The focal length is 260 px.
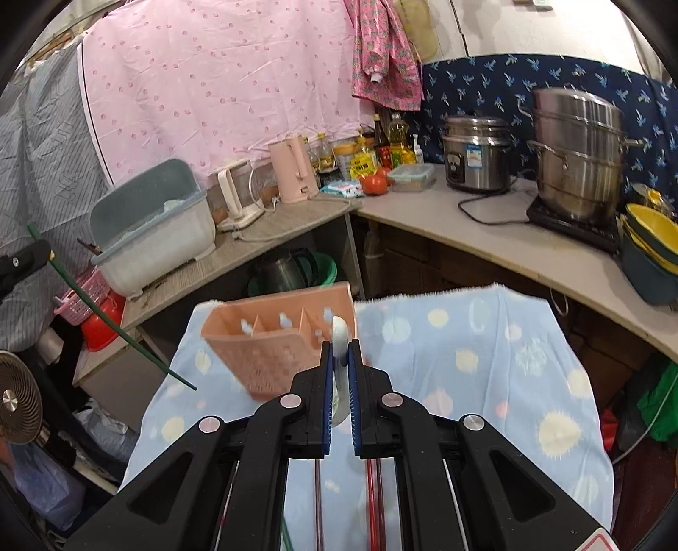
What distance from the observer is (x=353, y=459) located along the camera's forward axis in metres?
0.262

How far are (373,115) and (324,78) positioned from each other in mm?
290

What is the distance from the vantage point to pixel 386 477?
0.770ft

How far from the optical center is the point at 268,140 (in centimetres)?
89.6

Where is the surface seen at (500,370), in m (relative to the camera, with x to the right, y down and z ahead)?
(0.216, 0.116, 0.296)

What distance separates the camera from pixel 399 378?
0.339 metres

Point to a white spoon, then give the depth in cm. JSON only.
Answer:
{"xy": [340, 335], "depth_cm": 11.7}

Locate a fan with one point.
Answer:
[19,407]

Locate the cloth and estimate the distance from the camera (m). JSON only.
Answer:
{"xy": [487, 382], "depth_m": 0.291}

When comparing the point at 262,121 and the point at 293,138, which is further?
the point at 262,121

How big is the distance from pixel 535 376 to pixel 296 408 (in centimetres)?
34.5

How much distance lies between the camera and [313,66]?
0.853m

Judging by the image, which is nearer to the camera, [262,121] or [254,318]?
[254,318]

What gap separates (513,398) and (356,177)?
930 mm

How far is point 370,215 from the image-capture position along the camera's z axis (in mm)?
769

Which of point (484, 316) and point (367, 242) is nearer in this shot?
point (484, 316)

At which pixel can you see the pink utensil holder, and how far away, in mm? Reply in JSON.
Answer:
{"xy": [279, 339], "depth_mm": 263}

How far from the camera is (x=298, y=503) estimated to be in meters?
0.223

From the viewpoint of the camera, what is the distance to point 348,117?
1.060 metres

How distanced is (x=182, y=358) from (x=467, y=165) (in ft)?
3.045

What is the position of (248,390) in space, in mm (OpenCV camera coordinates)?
(-135, 154, 348)
